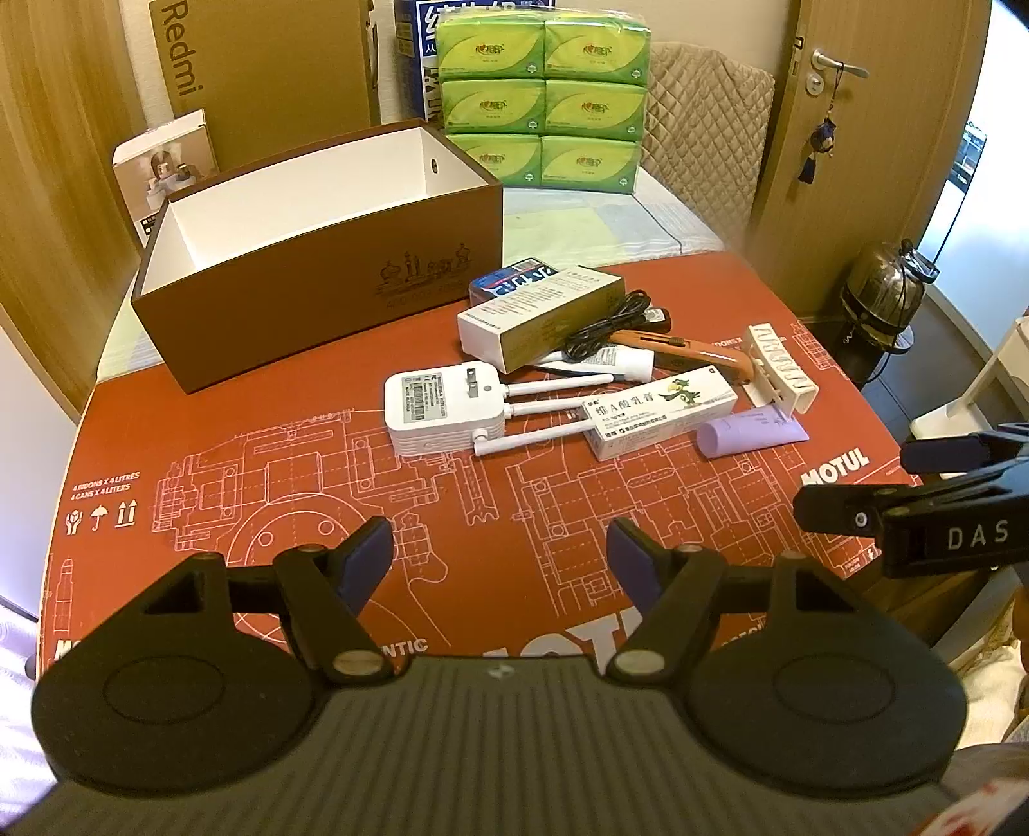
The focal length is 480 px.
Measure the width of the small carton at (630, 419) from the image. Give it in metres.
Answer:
Looks like 0.045 m.
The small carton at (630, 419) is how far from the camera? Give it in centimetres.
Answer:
34.0 cm.
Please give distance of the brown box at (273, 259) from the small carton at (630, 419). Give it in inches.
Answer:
I'd say 12.0 in.
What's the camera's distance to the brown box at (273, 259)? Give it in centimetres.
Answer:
Maybe 34.2 cm.
